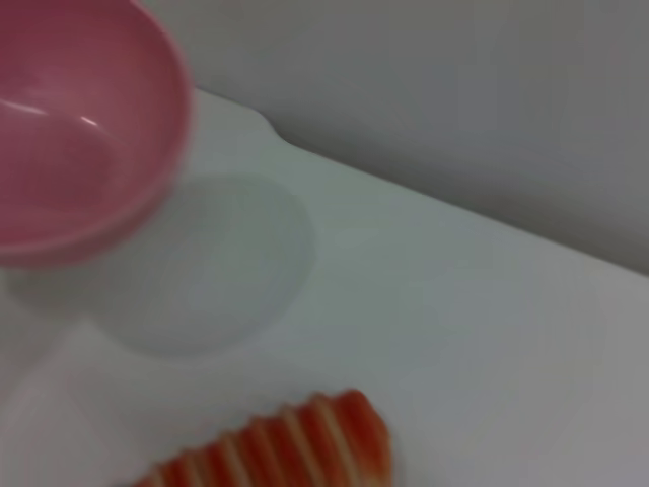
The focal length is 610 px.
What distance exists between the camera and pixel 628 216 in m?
0.40

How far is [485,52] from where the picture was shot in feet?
1.22

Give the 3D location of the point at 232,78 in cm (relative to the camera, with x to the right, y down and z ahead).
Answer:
(-8.2, -13.8, 51.2)

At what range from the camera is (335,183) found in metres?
0.46

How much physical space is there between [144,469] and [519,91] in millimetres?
301

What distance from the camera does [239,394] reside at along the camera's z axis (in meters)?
0.34

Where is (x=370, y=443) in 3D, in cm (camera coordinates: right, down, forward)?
(1.9, 9.8, 30.5)

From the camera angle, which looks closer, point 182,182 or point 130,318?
point 130,318

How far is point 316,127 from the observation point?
49.6 cm

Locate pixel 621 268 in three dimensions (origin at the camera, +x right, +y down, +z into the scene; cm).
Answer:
(18.6, 1.5, 39.9)

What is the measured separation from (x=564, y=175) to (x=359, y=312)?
6.35 inches

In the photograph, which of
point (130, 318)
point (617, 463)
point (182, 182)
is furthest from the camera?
point (182, 182)

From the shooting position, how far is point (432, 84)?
409 millimetres

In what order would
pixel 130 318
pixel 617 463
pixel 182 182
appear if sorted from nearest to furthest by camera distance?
1. pixel 617 463
2. pixel 130 318
3. pixel 182 182

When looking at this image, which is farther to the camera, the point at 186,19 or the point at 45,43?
the point at 186,19

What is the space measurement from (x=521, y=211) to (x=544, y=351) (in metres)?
0.12

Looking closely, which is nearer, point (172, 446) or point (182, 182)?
point (172, 446)

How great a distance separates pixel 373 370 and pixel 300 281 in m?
0.08

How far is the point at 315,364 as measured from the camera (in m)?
0.35

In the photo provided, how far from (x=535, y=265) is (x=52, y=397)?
0.30 meters

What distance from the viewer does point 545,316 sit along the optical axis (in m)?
0.37

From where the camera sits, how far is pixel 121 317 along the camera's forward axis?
37.8 centimetres

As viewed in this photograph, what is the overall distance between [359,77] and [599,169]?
172mm
